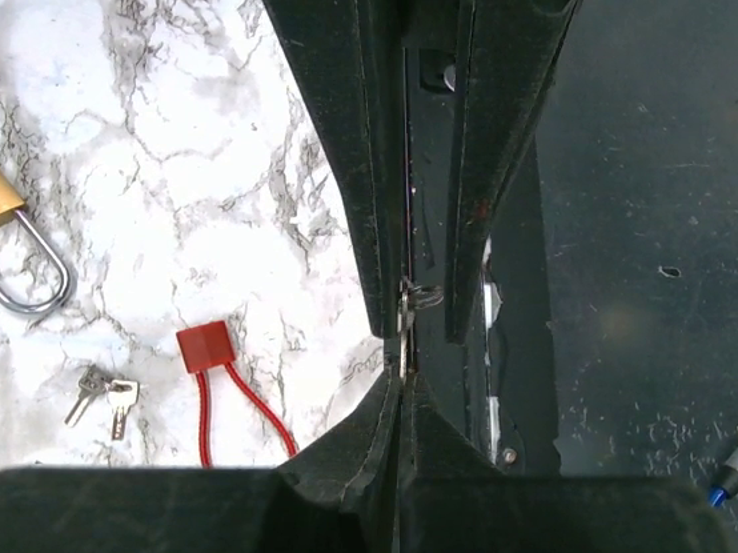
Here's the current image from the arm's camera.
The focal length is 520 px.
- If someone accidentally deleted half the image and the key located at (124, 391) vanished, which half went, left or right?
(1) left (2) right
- (1) left
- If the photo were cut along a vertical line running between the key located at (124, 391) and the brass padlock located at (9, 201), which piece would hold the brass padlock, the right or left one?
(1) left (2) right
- (1) left
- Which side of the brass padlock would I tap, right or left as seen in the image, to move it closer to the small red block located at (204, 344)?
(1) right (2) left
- (2) left
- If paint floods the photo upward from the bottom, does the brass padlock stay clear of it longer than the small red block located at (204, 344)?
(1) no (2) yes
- (2) yes
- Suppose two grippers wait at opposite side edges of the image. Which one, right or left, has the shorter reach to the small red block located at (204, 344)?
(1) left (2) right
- (1) left
